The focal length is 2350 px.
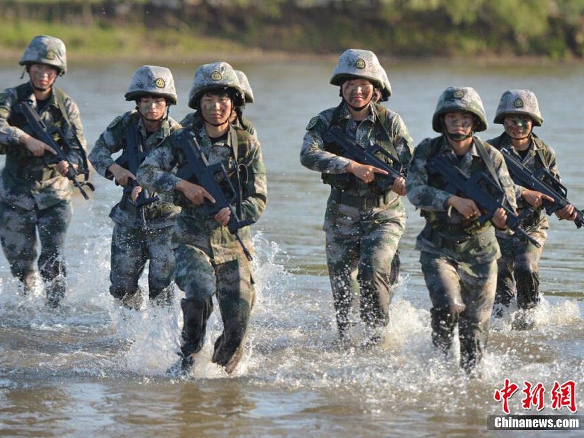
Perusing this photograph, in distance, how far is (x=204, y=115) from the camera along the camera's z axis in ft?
52.7

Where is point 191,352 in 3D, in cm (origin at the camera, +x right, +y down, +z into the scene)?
(-69, 93, 1631)

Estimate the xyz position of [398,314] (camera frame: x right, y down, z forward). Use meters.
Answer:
(0.89, 0.80, 19.53)

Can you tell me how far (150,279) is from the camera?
19.2m

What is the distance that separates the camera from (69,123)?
67.4 feet

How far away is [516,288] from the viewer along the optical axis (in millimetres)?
20589

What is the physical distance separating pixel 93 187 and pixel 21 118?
0.87 m

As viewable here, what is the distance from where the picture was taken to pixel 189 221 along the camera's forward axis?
52.6 feet

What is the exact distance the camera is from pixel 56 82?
72.4m

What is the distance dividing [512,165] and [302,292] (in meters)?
4.56

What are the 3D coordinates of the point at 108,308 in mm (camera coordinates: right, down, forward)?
(-1687, 825, 21629)

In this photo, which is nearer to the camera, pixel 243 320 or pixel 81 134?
pixel 243 320

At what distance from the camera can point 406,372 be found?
54.9 feet

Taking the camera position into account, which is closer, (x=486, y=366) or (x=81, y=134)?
(x=486, y=366)

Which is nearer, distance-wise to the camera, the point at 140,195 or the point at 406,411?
the point at 406,411

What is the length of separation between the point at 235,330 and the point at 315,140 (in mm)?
2376

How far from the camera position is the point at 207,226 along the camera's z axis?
52.2 ft

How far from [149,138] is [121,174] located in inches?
16.2

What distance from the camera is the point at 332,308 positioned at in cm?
2198

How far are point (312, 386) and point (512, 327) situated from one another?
394cm

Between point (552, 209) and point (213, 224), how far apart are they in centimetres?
416
